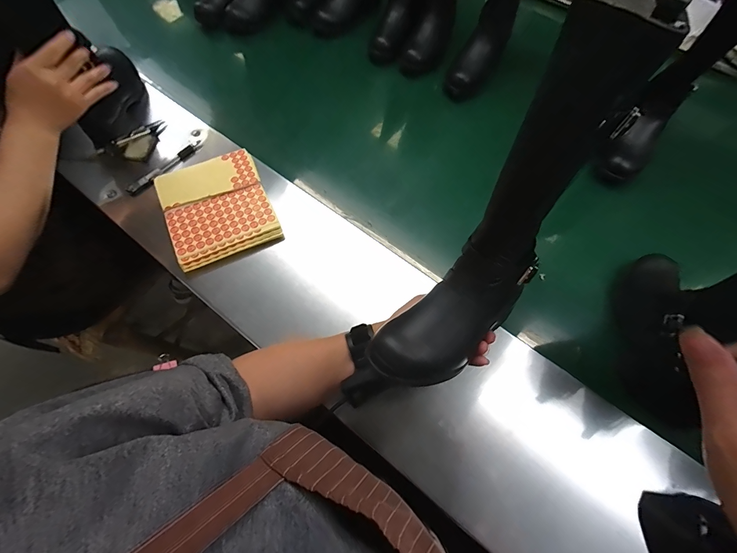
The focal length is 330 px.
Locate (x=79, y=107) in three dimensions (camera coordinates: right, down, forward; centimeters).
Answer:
(-44.5, -26.0, 50.3)

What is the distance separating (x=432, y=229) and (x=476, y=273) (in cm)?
27.2

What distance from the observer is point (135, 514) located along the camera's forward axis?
0.181 meters

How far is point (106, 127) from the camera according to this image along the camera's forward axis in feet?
2.087

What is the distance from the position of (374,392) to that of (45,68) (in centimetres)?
64.1

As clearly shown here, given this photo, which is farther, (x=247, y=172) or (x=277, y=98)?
(x=277, y=98)

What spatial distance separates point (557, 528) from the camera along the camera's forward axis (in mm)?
403

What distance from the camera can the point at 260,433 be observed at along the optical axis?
0.919 feet

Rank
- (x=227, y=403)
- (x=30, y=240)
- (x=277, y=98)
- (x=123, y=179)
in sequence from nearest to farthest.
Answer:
1. (x=227, y=403)
2. (x=30, y=240)
3. (x=123, y=179)
4. (x=277, y=98)

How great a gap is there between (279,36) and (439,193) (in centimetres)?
66.2

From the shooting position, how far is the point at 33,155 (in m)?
0.478

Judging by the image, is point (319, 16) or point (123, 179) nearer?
point (123, 179)

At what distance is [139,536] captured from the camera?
17.3cm

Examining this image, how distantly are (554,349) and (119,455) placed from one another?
2.298 ft

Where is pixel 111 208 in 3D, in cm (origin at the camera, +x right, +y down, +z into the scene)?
(-51.0, -13.5, 65.0)

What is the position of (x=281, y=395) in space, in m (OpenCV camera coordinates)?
(-0.103, 0.141, 0.388)

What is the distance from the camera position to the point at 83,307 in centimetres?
65.6

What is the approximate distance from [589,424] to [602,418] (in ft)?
0.113

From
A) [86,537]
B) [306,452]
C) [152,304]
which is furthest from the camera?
[152,304]

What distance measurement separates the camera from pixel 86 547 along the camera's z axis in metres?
0.165

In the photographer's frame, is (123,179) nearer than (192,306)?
Yes

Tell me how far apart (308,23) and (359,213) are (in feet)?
1.913

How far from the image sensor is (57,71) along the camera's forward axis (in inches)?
18.86
